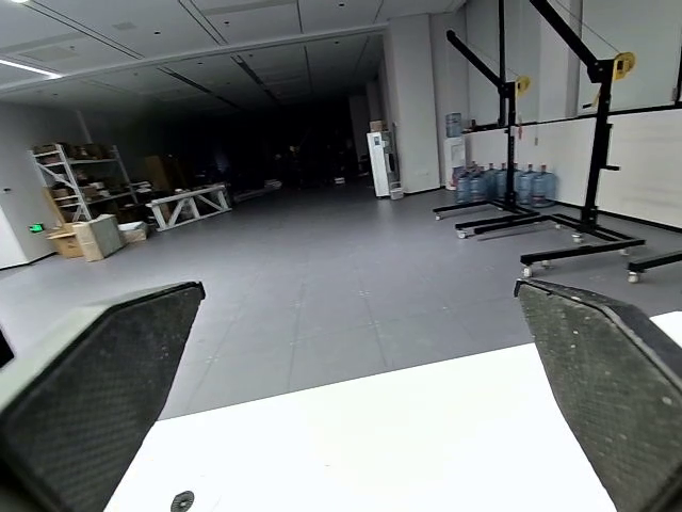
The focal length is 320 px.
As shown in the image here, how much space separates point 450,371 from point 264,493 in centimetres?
27.4

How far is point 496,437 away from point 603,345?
351mm

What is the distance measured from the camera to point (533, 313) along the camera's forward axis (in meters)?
0.088

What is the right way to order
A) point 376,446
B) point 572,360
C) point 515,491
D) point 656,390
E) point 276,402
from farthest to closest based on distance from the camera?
point 276,402 > point 376,446 > point 515,491 > point 572,360 > point 656,390

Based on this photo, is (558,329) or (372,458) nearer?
(558,329)

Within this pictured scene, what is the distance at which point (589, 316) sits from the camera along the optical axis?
6.7 cm

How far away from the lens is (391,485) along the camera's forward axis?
1.066 feet

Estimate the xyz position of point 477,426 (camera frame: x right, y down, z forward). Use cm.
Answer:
(14.4, 17.4, 37.0)

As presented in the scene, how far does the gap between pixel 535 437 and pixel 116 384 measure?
1.321 ft

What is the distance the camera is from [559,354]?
0.077 m

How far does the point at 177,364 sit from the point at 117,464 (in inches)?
0.99

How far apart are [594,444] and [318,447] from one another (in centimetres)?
36.8

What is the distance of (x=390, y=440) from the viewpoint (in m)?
0.373

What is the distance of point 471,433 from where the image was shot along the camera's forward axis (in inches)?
14.29

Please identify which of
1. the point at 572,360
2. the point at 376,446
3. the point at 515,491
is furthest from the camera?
the point at 376,446

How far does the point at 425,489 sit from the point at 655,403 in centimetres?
32.7

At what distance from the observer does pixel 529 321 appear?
9.2 cm

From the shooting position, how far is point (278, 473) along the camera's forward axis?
36.0 centimetres

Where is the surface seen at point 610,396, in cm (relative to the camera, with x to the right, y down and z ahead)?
(4.9, 2.4, 6.2)

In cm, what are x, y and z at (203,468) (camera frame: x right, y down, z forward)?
(-17.5, 23.0, 38.1)

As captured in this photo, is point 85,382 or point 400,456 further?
point 400,456

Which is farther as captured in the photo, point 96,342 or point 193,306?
point 193,306

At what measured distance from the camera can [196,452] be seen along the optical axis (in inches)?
15.91
